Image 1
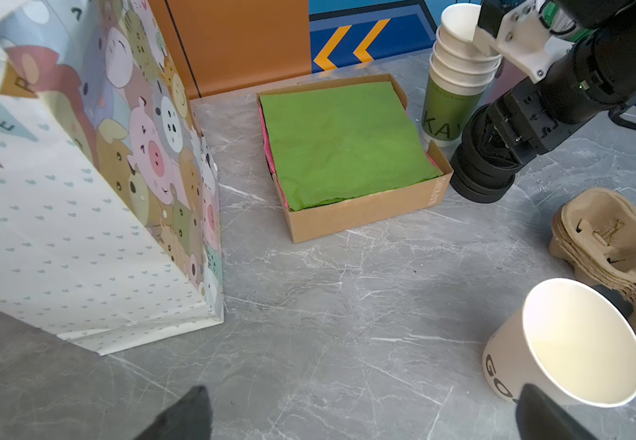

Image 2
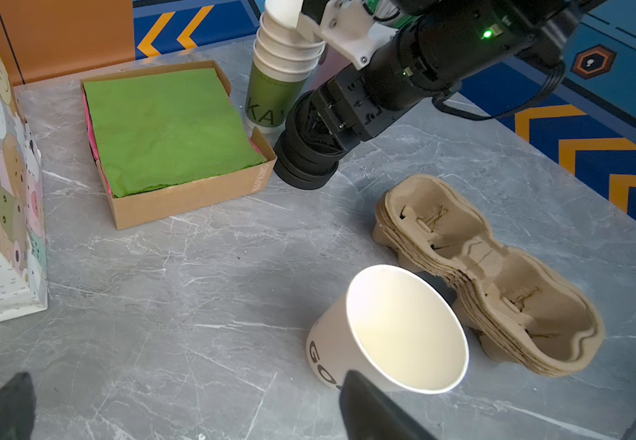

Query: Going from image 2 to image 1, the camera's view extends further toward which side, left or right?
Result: left
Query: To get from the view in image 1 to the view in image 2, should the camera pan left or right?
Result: right
